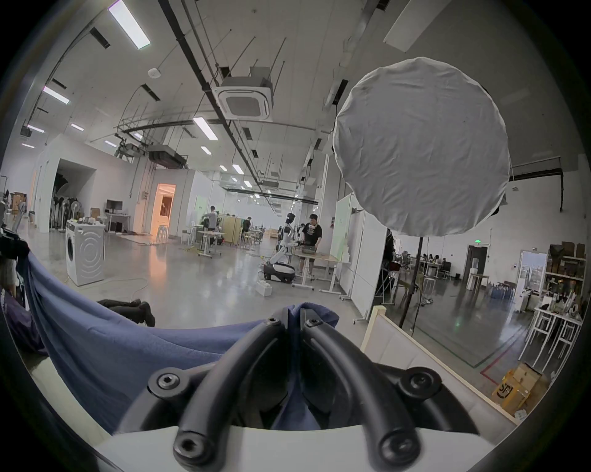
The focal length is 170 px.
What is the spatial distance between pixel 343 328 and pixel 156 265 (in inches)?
153.98

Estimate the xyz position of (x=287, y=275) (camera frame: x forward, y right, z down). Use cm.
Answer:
(377.4, -17.5, 86.9)

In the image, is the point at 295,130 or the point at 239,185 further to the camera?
the point at 239,185

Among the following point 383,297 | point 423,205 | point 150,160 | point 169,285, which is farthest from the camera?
point 150,160

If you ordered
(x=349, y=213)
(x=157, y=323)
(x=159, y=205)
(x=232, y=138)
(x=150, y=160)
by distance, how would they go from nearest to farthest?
(x=157, y=323), (x=349, y=213), (x=232, y=138), (x=150, y=160), (x=159, y=205)

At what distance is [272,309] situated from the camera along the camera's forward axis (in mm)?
2442

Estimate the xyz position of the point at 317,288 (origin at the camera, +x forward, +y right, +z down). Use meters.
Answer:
(3.764, 0.487, 1.154)

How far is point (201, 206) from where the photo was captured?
6709mm

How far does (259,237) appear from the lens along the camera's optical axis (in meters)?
6.736

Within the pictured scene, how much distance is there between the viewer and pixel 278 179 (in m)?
7.528

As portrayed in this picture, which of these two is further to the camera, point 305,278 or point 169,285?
point 305,278

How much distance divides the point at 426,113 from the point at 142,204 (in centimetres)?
833.0

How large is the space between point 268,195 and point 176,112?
4.788 meters

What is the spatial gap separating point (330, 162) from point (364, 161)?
18.019 ft

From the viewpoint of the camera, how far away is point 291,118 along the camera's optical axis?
16.449ft

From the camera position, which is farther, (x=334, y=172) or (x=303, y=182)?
(x=303, y=182)

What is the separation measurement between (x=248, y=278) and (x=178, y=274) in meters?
1.501

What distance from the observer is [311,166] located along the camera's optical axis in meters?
6.770

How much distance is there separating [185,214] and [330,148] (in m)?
5.654

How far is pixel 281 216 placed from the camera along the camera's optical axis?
23.432ft

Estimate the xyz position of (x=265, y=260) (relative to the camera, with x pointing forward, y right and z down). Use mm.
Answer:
(5623, -985, 789)

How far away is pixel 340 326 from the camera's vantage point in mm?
2163

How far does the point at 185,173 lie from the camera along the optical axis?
590.3 cm
